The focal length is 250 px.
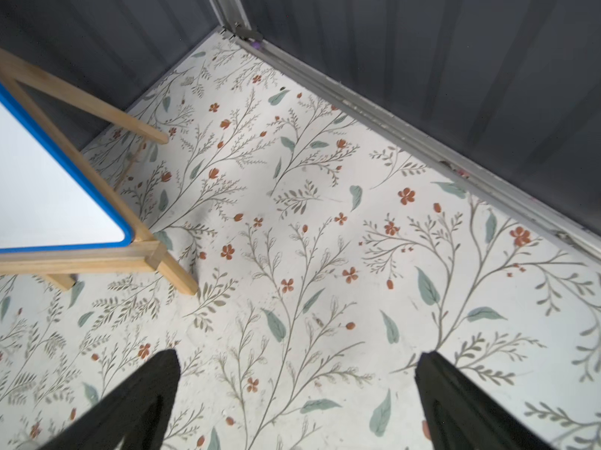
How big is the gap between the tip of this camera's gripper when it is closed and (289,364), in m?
0.15

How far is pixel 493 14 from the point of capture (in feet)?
0.59

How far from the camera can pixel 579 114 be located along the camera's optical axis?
0.18 meters

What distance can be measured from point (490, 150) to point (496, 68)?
0.277 feet

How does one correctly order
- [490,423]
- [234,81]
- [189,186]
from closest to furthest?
[490,423] < [189,186] < [234,81]

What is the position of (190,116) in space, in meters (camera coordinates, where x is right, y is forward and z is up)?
(-0.170, 0.389, 0.158)

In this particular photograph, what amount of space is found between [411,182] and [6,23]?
50.1 cm

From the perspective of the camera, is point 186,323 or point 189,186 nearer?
point 186,323

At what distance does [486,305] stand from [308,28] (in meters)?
0.39

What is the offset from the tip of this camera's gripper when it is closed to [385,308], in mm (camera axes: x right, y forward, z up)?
(77, 134, -21)

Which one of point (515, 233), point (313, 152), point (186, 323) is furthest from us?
point (313, 152)

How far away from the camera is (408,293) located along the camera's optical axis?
0.23 m

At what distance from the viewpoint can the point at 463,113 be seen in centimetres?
25.4

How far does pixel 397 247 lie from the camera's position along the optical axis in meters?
0.25

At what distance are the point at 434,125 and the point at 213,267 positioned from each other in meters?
0.30

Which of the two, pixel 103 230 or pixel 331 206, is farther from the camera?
pixel 331 206

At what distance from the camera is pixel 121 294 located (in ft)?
1.01

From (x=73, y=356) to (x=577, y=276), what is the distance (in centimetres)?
50.4

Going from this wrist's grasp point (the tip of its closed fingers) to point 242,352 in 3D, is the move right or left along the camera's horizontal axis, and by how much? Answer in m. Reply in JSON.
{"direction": "left", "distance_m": 0.057}

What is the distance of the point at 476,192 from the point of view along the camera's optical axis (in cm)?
24.6

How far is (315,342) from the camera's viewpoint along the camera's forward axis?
0.23 meters

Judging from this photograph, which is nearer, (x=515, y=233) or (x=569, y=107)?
(x=569, y=107)

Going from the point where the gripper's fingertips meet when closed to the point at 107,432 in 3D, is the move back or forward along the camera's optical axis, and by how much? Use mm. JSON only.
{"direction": "back", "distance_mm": 30}

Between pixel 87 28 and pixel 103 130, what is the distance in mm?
138

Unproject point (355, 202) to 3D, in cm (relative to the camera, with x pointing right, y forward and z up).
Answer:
(5.9, 27.4, 2.3)

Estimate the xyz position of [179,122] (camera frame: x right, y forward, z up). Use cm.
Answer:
(-18.7, 39.0, 14.8)

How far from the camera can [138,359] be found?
274 millimetres
